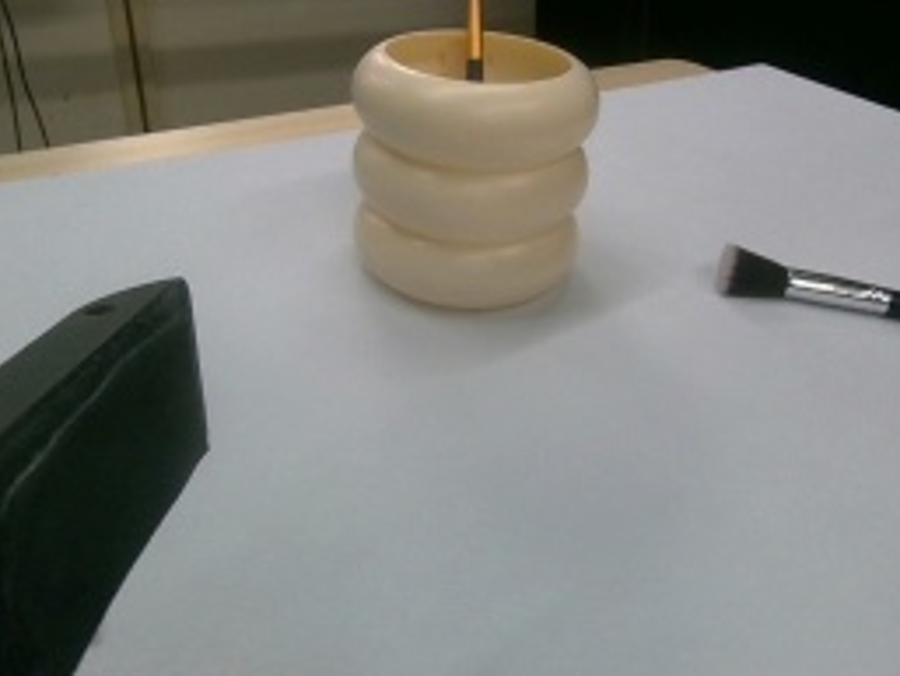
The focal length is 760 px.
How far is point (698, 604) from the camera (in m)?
0.21
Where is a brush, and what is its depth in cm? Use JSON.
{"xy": [754, 278], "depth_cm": 34.8}
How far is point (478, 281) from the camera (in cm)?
31.0
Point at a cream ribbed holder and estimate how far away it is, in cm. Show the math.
Location: (471, 159)
Endpoints: (355, 168), (586, 168)
Apparent size = 586 - 355 = 231 px
Real size ≈ 9.5 cm
Distance from the camera = focal length × real size / apparent size = 760 × 9.5 / 231 = 31.3 cm
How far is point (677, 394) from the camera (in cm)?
28.9
